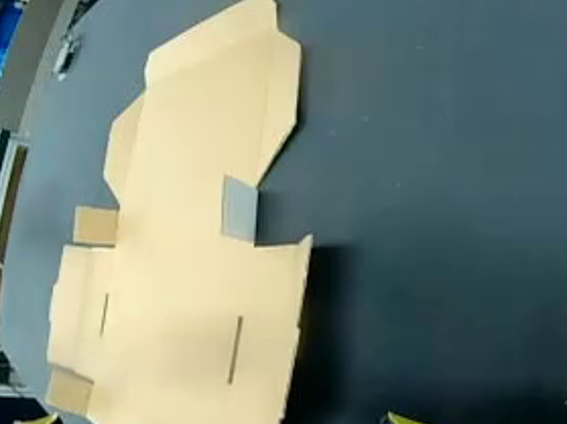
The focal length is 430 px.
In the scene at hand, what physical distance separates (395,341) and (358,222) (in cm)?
6.8

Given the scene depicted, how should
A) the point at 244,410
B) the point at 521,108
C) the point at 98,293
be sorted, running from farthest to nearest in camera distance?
the point at 98,293 > the point at 244,410 > the point at 521,108

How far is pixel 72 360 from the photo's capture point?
16.08 inches

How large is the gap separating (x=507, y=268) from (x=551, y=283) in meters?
0.02

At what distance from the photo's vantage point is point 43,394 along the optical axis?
1.519 feet

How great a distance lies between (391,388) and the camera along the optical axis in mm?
194

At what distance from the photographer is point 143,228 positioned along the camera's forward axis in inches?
14.87

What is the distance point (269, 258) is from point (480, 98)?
0.522 ft

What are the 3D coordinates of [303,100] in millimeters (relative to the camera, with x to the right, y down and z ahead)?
(15, -76, 285)

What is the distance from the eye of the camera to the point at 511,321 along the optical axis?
0.545ft

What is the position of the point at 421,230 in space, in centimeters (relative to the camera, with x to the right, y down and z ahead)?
(6.9, 0.8, 20.7)

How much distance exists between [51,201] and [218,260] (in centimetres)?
42.0

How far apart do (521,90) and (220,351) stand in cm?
24.4

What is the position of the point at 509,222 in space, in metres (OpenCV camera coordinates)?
(0.104, 0.001, 0.179)

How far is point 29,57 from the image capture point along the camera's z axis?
1.65 metres

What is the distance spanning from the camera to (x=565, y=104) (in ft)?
0.56

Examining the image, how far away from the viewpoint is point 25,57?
5.324 feet

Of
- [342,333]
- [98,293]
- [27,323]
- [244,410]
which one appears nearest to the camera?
[342,333]

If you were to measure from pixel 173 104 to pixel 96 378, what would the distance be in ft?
0.93

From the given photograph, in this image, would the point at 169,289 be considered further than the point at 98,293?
No

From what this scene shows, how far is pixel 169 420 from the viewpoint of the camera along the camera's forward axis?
290mm

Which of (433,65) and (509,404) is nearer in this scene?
(509,404)
